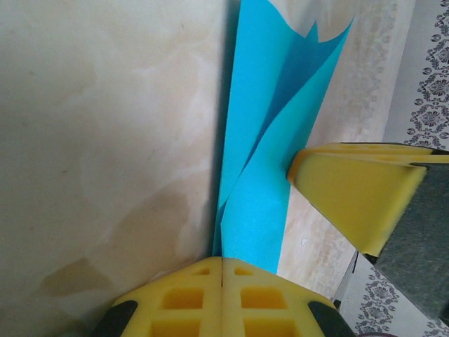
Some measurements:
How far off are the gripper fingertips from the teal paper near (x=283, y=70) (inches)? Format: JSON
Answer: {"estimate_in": 2.9}
